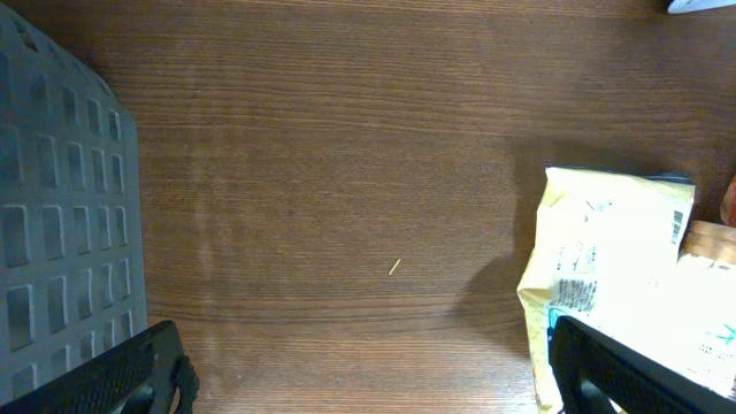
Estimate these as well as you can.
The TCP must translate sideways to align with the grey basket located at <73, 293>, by 17.4 cm left.
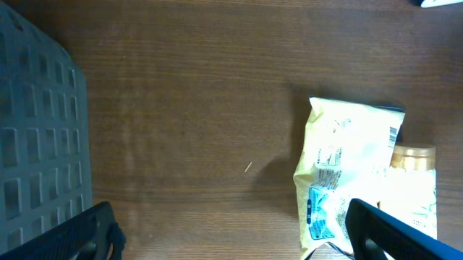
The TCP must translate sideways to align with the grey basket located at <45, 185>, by 17.3 cm left.
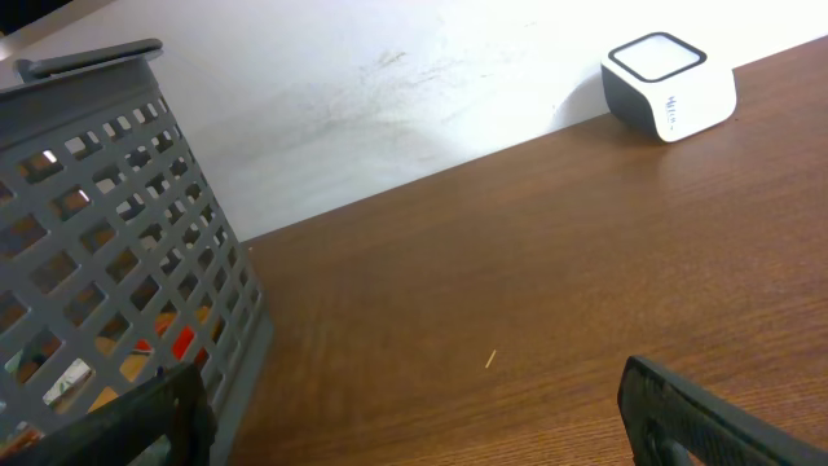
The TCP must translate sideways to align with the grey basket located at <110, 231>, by 19.0 cm left.
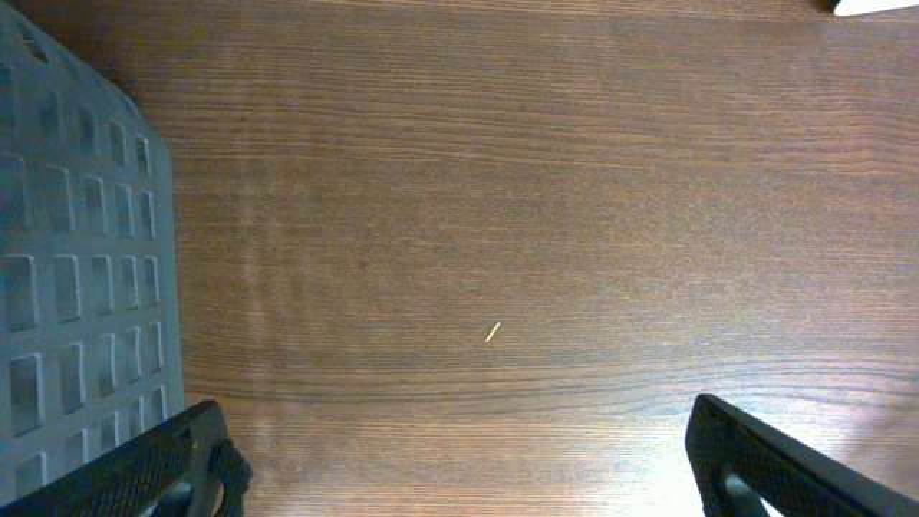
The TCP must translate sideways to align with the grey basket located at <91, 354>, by 17.4 cm left.
